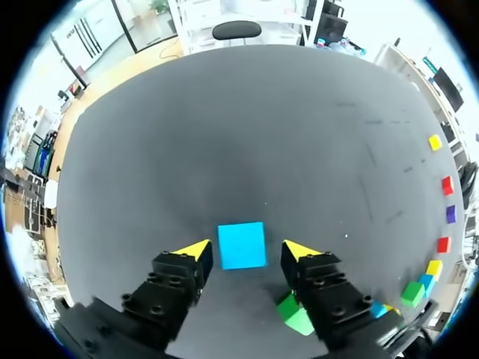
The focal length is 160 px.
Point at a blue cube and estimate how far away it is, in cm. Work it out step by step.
Location: (241, 244)
Edge pixels: (219, 248), (265, 244)
Size in pixels = √((265 - 219)² + (248 - 244)²) = 46 px
True size ≈ 2.9 cm
Depth = focal length · true size / size in pixels = 160 · 2.9 / 46 = 10.1 cm
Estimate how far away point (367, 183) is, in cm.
13.6
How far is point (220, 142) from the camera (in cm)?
14.8
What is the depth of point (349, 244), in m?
0.119
